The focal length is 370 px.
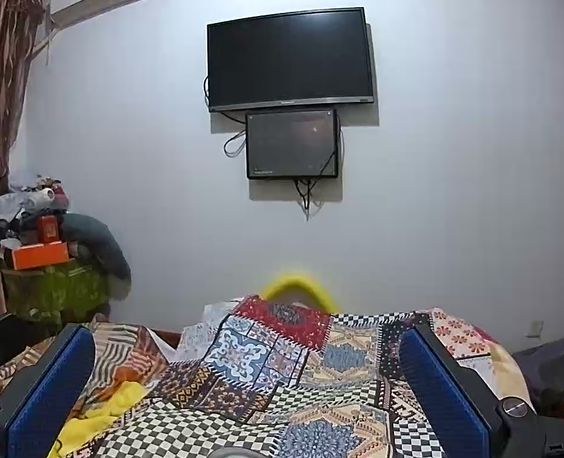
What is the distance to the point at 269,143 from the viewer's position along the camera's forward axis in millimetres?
1530

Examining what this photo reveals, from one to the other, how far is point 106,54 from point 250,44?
34.38 inches

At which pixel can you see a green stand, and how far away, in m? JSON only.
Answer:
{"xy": [54, 285], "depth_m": 1.448}

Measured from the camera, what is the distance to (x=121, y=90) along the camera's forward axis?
1718 millimetres

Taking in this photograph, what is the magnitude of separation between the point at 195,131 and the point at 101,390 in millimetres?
1214

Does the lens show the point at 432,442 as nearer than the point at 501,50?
Yes

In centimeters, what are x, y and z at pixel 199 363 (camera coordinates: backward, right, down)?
(-72.1, -16.8, 28.4)

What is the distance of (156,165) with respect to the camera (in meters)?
1.729

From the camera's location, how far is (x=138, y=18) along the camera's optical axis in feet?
5.380

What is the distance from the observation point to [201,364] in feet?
2.347

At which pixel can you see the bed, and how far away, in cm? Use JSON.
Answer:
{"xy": [345, 428], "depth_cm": 50.4}

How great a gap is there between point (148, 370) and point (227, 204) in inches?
34.18

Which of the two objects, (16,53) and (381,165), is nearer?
(381,165)

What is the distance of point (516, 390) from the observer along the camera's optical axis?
0.607m

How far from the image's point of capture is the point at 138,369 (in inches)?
40.85

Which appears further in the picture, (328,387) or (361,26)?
(361,26)

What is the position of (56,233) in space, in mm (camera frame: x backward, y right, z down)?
(-1467, -1037, 20)

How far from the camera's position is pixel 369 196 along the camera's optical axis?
5.073 ft

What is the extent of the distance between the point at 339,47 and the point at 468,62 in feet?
1.946
